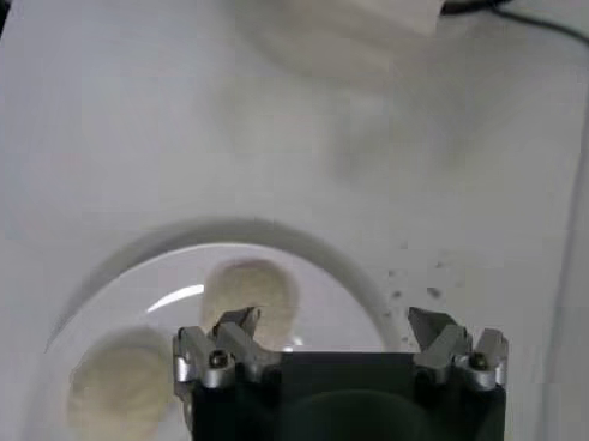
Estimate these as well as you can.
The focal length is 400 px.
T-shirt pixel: No T-shirt visible.
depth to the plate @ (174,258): 346 mm.
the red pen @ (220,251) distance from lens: Red pen not found.
